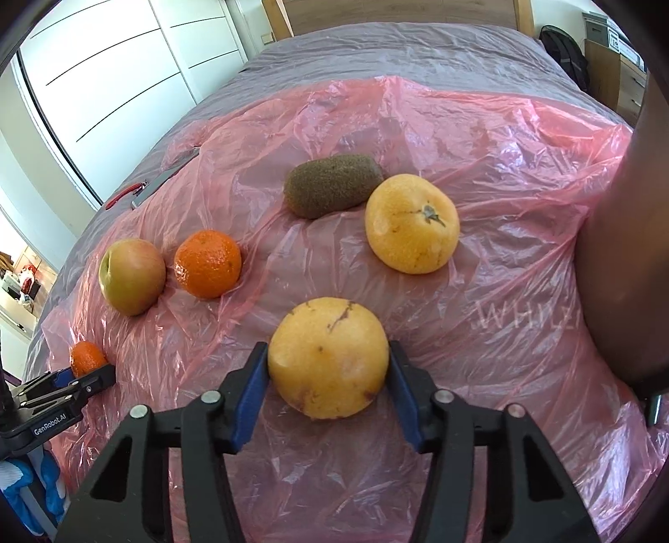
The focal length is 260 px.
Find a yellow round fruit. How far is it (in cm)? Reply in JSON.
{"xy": [328, 353], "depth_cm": 9.0}
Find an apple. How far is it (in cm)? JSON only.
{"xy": [131, 274], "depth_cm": 15.8}
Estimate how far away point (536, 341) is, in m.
0.093
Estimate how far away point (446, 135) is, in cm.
17.4
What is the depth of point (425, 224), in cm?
11.3
